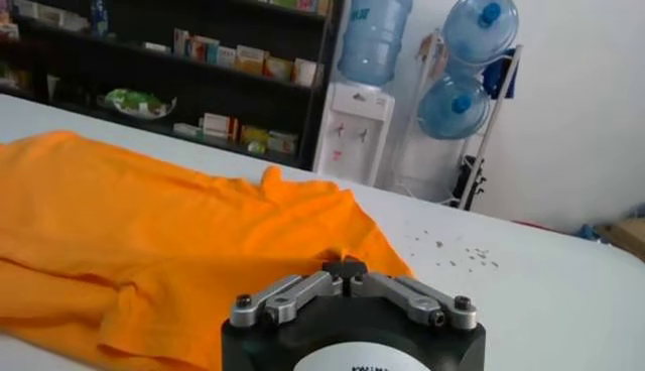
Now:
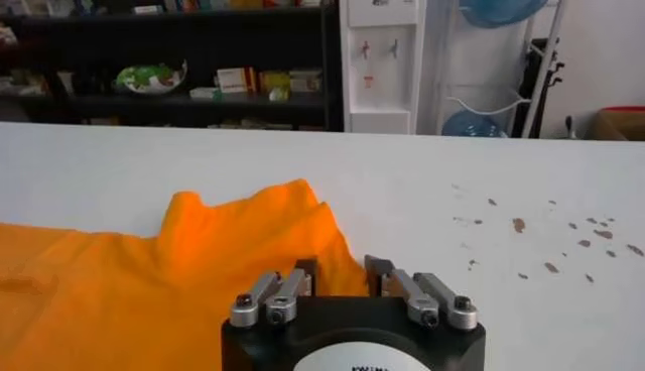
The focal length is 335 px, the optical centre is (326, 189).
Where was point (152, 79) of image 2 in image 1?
[142, 104]
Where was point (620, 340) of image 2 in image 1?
[479, 295]
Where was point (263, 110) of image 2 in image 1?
hidden
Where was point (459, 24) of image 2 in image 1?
[414, 130]
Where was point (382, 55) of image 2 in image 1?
[352, 138]
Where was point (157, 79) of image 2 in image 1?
[147, 106]
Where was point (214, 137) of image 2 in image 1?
[241, 160]
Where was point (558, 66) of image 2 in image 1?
[482, 179]
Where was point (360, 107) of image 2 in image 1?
[326, 173]
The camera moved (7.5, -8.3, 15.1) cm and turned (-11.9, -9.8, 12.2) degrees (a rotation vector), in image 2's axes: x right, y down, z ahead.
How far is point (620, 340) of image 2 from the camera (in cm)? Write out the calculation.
In image 1: (479, 295)
Lens distortion: small
Without the rotation = (479, 295) rotated by (11.9, 9.8, -12.2) degrees = (561, 187)
Shift in y = 187 - 340 = -153 px
Pixels from centre = 187 - 189 = -2 px
Depth = (focal length * move down - pixels from centre * move ahead) / shift = (335 * (-8.3) - (-2) * 15.1) / (-153) = (-2780.5 - (-30.2)) / (-153) = -2750.3 / (-153) = 18.0 cm
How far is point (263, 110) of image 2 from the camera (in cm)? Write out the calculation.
In image 1: hidden, so can't triangulate
Estimated depth ~ 176.1 cm
